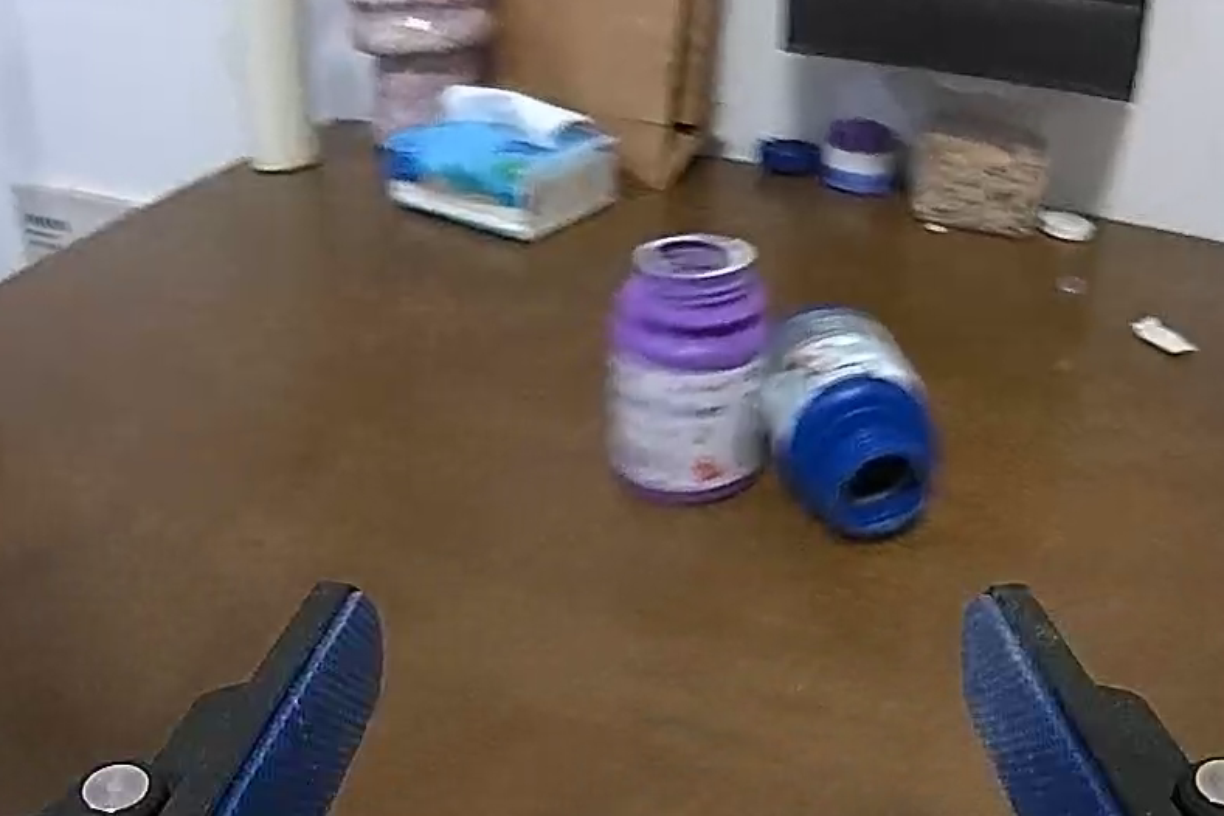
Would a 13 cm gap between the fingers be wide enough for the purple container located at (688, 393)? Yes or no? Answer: yes
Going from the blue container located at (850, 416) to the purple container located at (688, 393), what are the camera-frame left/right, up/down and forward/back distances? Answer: 6.1 cm left / 0.8 cm up / 1.4 cm forward
